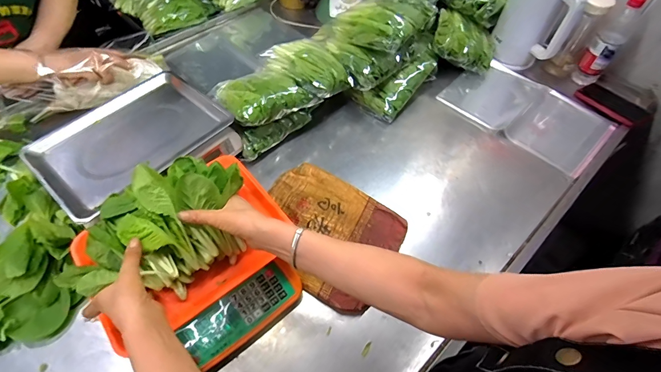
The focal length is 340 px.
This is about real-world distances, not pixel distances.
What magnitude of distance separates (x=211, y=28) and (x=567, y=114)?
3.427 feet

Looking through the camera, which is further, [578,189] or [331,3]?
[331,3]

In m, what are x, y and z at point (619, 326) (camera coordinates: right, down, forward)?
(0.177, 0.086, 0.210)

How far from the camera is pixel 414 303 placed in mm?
373

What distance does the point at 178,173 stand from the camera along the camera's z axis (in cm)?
51.0

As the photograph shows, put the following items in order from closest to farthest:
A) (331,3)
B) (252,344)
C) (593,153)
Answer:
1. (252,344)
2. (593,153)
3. (331,3)

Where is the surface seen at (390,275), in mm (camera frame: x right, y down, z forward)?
(68, 101, 386)

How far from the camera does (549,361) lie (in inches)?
9.42

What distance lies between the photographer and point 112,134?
70.5cm

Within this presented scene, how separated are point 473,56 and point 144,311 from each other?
92.5 centimetres

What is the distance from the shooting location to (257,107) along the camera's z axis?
2.296ft

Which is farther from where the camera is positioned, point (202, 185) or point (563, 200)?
point (563, 200)

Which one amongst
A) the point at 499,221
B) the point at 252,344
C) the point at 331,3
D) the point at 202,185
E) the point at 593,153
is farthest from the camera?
the point at 331,3

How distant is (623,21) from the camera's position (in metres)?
0.823

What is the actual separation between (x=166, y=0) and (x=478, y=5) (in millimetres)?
865

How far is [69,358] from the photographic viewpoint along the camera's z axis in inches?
21.83

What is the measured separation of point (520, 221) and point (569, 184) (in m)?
0.150

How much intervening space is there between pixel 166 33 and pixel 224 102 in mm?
439

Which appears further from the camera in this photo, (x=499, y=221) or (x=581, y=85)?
(x=581, y=85)

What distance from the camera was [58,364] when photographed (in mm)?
551

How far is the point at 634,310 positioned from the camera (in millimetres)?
208

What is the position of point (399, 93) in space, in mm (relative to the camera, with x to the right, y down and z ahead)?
(174, -232, 858)

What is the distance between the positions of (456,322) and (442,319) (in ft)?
0.051
